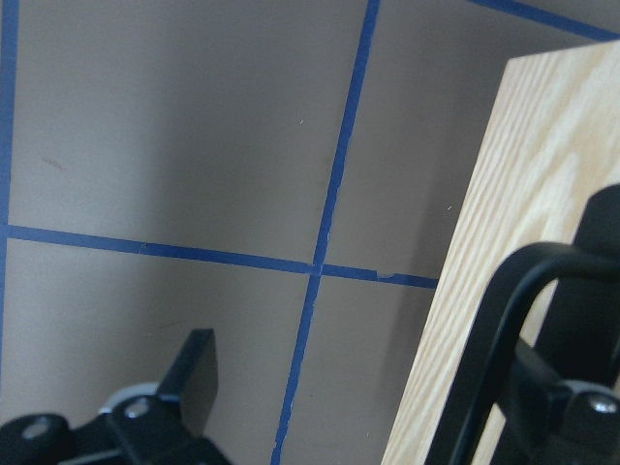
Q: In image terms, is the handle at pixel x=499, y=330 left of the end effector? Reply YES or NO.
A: NO
